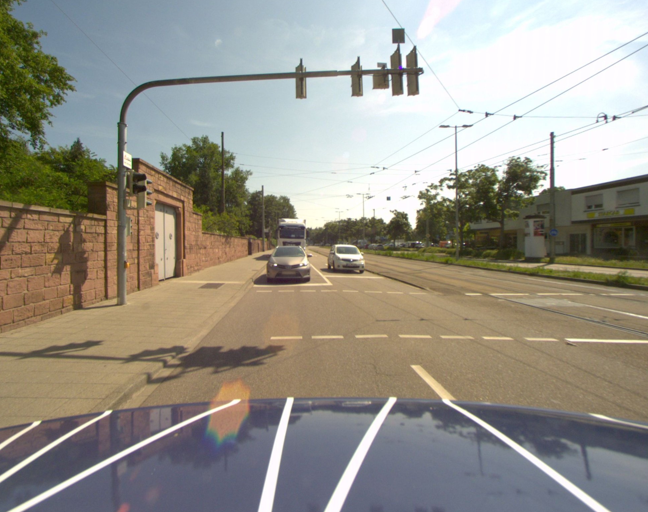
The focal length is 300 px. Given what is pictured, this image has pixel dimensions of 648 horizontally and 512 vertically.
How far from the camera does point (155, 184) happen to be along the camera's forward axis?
9.47m

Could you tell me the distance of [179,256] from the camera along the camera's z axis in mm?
11968

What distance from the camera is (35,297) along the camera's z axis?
4.97m

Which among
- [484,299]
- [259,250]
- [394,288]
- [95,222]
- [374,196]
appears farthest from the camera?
[259,250]

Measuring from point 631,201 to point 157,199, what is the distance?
121ft

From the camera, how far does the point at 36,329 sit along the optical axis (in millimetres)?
4983

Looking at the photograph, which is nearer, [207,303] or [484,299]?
[207,303]

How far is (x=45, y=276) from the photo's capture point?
17.0ft

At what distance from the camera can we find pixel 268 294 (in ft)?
32.4

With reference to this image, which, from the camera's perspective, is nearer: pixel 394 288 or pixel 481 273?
pixel 394 288

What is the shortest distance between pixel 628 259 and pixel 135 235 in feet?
116

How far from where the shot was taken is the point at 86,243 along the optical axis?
6.28 m

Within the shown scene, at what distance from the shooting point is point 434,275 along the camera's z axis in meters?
16.2

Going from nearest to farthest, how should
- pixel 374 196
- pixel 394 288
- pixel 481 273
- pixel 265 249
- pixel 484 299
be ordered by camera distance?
pixel 484 299 < pixel 394 288 < pixel 481 273 < pixel 374 196 < pixel 265 249

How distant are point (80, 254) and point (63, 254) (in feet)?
1.66

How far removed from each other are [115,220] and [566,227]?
4383cm

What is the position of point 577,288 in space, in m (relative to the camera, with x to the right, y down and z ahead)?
(9.18, 1.16, 12.36)

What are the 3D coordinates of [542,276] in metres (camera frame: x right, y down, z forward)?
(9.66, 0.91, 14.92)

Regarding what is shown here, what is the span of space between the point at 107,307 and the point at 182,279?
6.02 m

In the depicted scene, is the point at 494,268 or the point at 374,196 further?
the point at 374,196

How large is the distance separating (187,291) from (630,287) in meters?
14.8

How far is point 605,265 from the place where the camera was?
77.9 feet

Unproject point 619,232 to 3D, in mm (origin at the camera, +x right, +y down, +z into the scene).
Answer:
(29520, -2497, 34393)
